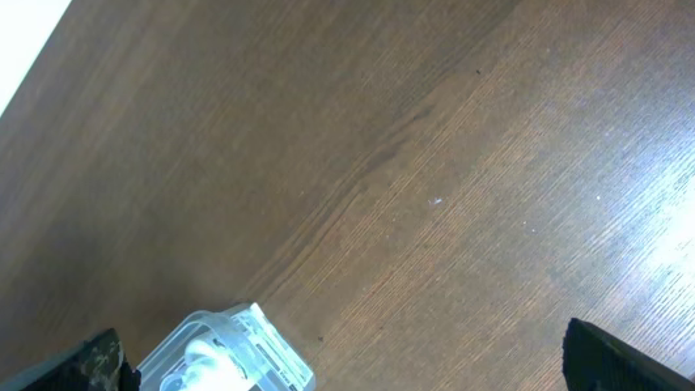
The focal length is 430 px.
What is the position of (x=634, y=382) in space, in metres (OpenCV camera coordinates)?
(0.046, 0.030, 0.070)

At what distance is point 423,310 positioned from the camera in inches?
15.84

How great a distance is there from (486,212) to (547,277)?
0.252 feet

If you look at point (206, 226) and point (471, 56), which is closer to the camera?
point (471, 56)

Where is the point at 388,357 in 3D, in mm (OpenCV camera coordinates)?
(38, 156, 409)

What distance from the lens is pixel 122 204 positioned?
473 mm

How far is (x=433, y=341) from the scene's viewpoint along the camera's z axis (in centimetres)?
40.0

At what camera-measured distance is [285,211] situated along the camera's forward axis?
0.43 meters

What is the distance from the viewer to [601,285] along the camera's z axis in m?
0.37

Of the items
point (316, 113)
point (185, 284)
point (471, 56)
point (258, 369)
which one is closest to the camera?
point (258, 369)

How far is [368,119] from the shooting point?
1.364 ft

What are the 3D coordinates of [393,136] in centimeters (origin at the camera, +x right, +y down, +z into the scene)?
(4.3, -5.6, 41.0)

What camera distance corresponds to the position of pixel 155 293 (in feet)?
1.52

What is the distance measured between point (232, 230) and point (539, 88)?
0.33m

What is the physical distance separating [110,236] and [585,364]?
1.668ft

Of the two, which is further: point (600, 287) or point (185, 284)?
point (185, 284)

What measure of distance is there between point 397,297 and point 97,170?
0.37m

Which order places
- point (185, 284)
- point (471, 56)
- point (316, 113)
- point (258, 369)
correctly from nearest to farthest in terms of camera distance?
point (258, 369) < point (471, 56) < point (316, 113) < point (185, 284)

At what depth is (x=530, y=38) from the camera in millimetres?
385

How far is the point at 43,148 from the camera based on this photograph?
0.50 m

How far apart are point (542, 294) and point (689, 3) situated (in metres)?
0.27

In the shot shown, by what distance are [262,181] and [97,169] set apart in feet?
0.69

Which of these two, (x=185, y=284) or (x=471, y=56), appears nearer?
(x=471, y=56)
